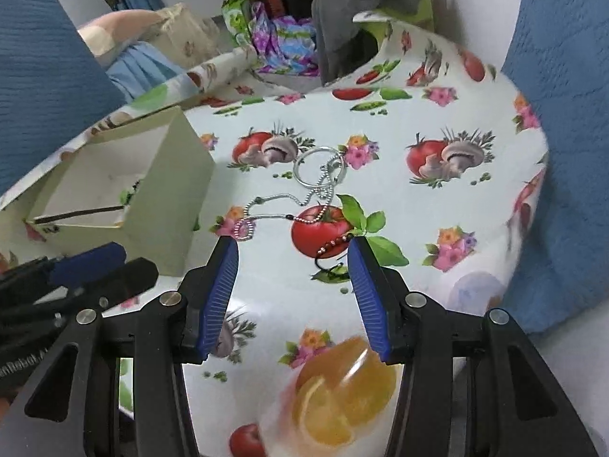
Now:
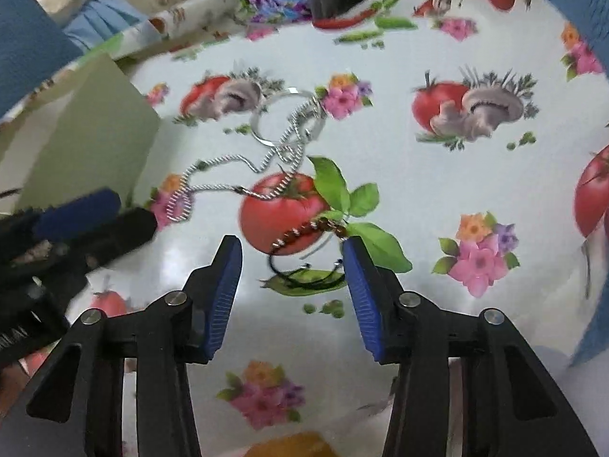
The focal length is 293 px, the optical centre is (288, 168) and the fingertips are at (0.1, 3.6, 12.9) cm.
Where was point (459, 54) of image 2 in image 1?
[441, 117]
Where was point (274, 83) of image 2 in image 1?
[307, 141]
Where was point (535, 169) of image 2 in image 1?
[488, 196]
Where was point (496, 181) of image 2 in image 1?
[463, 206]
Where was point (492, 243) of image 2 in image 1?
[460, 245]
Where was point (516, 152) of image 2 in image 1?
[477, 186]
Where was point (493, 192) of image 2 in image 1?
[460, 213]
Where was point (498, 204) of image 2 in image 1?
[464, 220]
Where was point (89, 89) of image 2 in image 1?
[170, 137]
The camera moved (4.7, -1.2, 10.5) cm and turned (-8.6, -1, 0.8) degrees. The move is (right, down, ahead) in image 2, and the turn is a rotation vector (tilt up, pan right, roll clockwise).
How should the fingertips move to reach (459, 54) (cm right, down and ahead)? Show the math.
In image 1: (441, 117)
Lens distortion: too large to triangulate
Depth by eye: about 24.4 cm
Right of the camera: about 17.3 cm
Down from the camera: about -11.6 cm
From the fingertips = (right, down, depth) - fingertips = (17.3, -11.6, 24.4) - (0.1, 3.6, 12.9) = (17.2, -15.2, 11.5) cm
Between the fingers? no
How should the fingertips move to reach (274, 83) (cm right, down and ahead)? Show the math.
In image 1: (307, 141)
Lens distortion: small
Corrected for the turn = (307, 141) rotated by (8.6, 1, -0.8) degrees = (312, 95)
Shift in x = 312 - 274 = 38 px
Pixels from centre = 312 - 288 = 24 px
Depth = (focal length * move right - pixels from centre * move ahead) / shift = (293 * 4.7 - 24 * 10.5) / 38 = (1377.1 - 252) / 38 = 1125.1 / 38 = 29.6 cm
Right of the camera: about -1.4 cm
Down from the camera: about -8.8 cm
From the fingertips = (right, down, depth) - fingertips = (-1.4, -8.8, 29.6) - (0.1, 3.6, 12.9) = (-1.5, -12.4, 16.7) cm
Between the fingers? no
